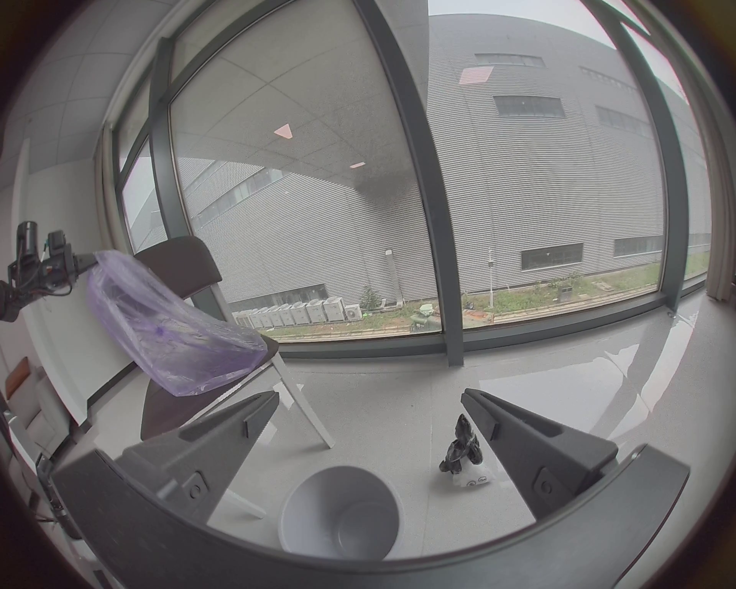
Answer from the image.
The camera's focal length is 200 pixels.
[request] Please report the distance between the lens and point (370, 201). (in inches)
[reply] 27.9 in
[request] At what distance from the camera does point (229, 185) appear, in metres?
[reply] 0.820 m
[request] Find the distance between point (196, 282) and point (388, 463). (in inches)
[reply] 32.1 in
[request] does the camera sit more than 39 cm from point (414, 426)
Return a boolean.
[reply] true
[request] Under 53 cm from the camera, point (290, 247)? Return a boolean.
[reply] false
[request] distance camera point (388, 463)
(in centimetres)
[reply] 46.6 cm
